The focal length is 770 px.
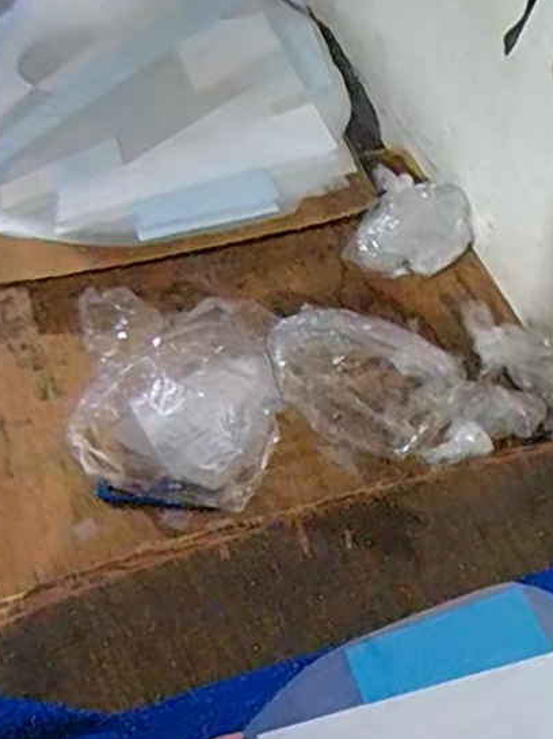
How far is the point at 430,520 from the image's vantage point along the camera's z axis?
685 millimetres

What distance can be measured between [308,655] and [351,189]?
21.61 inches

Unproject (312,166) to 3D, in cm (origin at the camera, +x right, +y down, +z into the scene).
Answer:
(4.4, -24.0, 93.3)

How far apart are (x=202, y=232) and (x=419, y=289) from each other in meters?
0.255

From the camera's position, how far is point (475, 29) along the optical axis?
2.733 feet

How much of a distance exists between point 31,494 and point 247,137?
1.630 ft

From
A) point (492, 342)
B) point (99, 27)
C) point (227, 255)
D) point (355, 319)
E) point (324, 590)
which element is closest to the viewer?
point (324, 590)

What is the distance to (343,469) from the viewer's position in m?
0.742

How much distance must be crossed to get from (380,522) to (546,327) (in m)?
0.295

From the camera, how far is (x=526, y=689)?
1.902 ft

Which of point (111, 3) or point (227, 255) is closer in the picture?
point (227, 255)

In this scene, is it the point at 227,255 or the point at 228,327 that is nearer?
the point at 228,327

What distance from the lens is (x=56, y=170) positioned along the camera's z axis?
934mm

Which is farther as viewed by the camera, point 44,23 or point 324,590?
point 44,23

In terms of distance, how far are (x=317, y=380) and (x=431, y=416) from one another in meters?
0.119

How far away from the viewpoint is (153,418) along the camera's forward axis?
787mm

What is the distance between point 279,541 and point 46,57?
776mm

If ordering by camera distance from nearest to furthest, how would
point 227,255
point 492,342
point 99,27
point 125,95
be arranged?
point 492,342 → point 227,255 → point 125,95 → point 99,27

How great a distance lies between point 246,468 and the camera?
28.72 inches

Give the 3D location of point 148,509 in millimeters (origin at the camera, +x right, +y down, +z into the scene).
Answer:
(-121, 133, 731)

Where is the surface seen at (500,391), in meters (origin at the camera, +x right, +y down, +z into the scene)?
(0.228, 0.022, 0.771)

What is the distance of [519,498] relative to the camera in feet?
2.239

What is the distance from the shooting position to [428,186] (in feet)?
2.953
